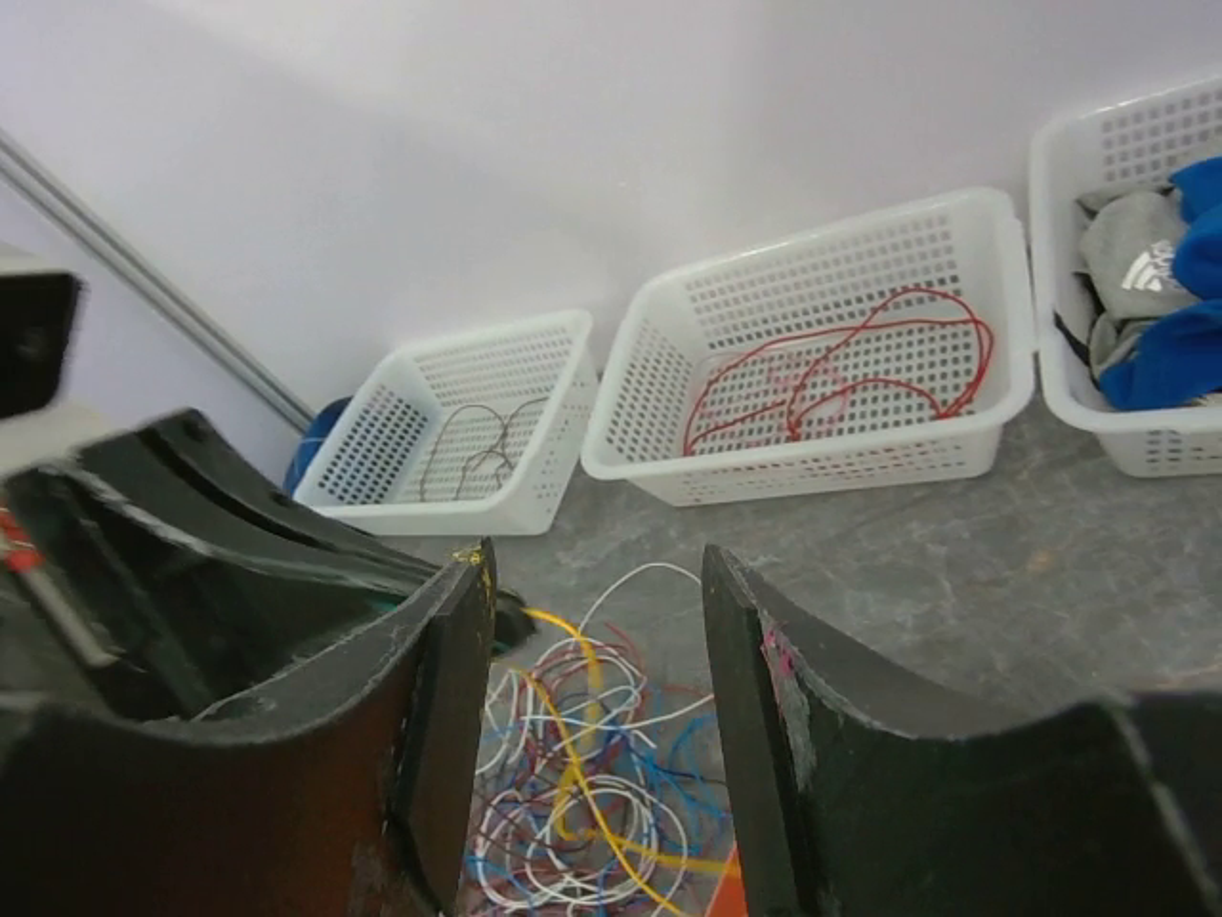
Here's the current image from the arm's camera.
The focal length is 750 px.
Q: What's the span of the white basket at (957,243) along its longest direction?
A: about 35.2cm
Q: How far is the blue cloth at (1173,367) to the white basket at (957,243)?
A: about 22.4cm
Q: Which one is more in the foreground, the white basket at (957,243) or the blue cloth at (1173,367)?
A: the blue cloth
